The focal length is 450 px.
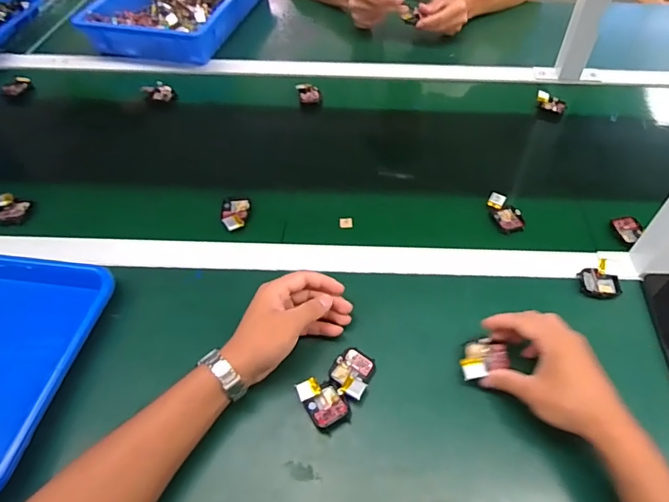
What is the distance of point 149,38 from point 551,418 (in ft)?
2.861

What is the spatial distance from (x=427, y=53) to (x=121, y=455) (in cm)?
85.0

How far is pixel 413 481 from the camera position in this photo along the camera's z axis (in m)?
0.398

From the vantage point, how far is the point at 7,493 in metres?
0.418

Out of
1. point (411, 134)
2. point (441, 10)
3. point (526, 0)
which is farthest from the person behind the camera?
point (411, 134)

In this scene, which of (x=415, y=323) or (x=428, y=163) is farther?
(x=428, y=163)

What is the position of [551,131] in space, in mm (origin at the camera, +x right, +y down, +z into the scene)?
(420, -229, 818)

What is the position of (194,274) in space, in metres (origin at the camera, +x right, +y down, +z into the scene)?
(-0.162, 0.029, 0.550)

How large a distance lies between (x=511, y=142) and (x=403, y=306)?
777 mm

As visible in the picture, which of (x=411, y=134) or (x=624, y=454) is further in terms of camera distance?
(x=411, y=134)

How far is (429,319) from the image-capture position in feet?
1.632

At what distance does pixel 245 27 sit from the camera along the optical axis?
97.3 centimetres

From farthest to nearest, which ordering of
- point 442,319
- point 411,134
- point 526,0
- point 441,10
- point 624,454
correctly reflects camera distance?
point 411,134 > point 526,0 > point 441,10 > point 442,319 > point 624,454

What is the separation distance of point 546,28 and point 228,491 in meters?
1.023

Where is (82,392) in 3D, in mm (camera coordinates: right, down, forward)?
(-249, 142, 475)

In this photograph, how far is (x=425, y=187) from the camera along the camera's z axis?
1.190 m

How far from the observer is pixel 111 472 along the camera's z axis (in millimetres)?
367

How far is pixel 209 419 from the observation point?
415 mm

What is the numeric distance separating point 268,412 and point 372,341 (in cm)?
12.9

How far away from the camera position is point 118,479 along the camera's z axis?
36.9 cm

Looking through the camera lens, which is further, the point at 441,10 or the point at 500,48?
the point at 500,48

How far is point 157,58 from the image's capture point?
0.852 meters

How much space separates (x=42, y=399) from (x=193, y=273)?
186 mm
